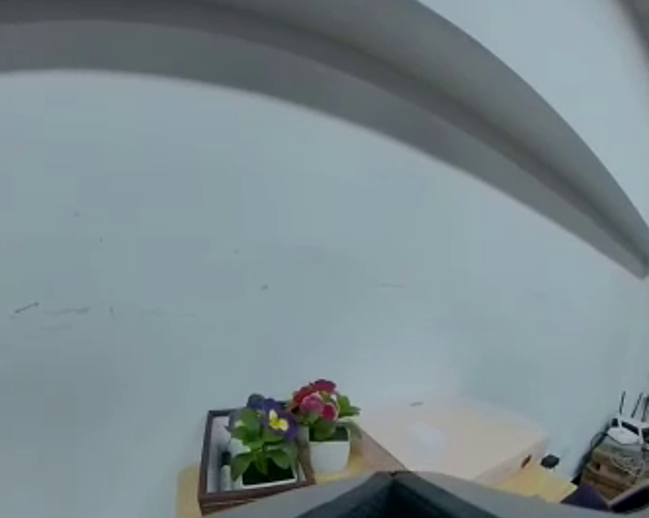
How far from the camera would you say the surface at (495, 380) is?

64.9 centimetres

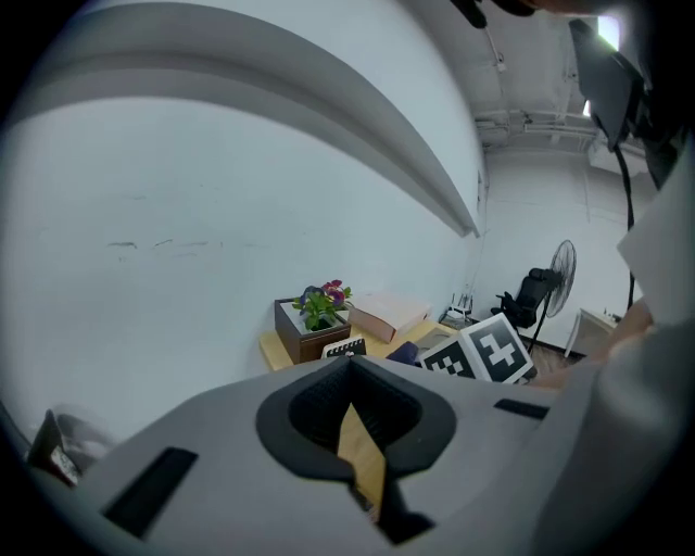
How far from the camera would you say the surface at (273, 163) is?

35.0 centimetres

